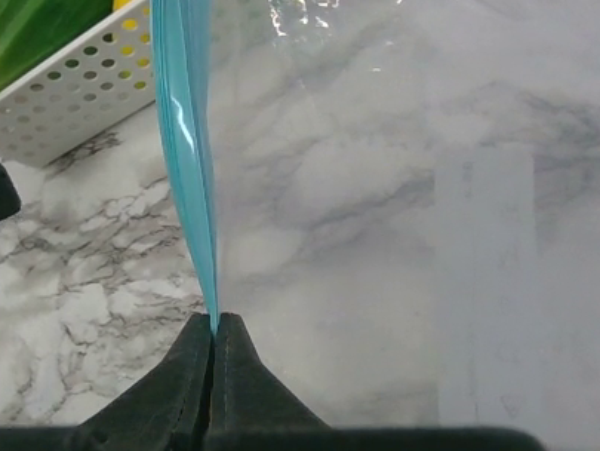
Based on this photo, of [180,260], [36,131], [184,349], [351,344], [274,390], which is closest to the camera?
[274,390]

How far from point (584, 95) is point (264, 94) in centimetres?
17.4

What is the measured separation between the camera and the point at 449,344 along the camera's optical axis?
10.99 inches

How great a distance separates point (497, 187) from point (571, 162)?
1.32 inches

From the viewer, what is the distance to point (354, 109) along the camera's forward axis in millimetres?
336

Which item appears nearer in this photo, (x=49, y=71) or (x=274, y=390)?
(x=274, y=390)

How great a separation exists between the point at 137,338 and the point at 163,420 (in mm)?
288

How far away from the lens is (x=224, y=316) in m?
0.14

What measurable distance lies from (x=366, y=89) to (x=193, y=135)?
218 mm

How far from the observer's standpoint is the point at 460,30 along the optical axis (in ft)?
1.06

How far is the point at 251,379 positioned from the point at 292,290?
0.728ft

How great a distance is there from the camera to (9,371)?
38.8 centimetres

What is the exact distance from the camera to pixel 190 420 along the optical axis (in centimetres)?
7.9

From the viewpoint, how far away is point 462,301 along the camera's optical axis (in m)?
0.28

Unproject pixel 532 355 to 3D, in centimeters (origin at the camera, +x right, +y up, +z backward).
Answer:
(10.2, -5.7, -26.4)

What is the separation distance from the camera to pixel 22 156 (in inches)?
16.00

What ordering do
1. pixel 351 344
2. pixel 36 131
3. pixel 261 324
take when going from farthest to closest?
1. pixel 36 131
2. pixel 261 324
3. pixel 351 344

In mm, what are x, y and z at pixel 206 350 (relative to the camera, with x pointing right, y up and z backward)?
(-19, -25, -113)

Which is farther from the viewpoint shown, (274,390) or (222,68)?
(222,68)

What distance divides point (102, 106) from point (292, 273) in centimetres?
17.8

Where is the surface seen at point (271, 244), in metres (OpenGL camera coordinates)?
(-0.017, -0.011, -0.332)

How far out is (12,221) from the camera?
0.43 metres
